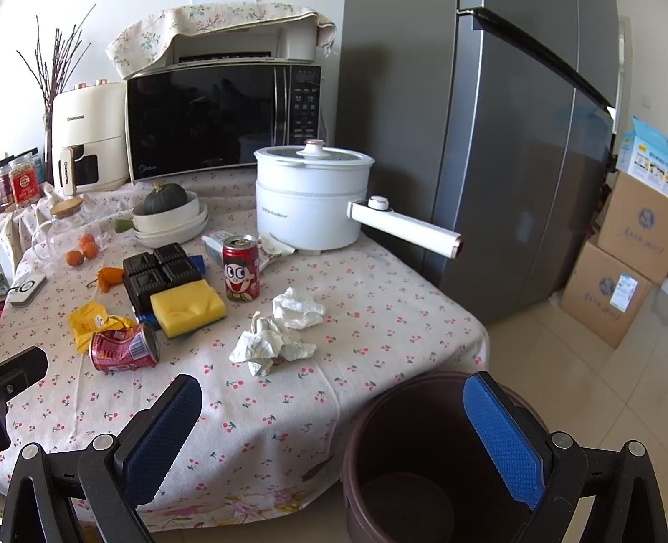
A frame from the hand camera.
**Which way does the white tissue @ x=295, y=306 slide in the picture if it's pulled away from the yellow sponge, right or left?**
right

**For someone facing the camera, would it be right to tell them the white tissue is on their right compared to the yellow sponge?**
no

